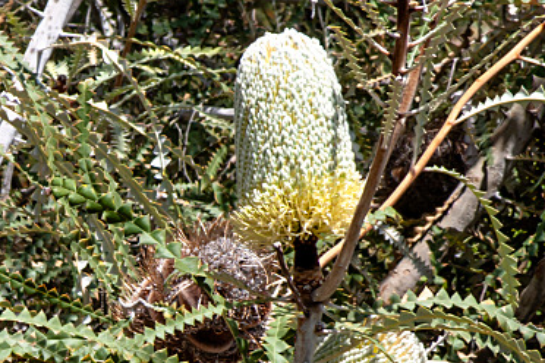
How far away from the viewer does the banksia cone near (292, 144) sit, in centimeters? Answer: Roughly 109.0 cm from the viewpoint.
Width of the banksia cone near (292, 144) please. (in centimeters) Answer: 6.3 cm wide.
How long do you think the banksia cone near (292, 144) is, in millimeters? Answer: That's around 112 mm.
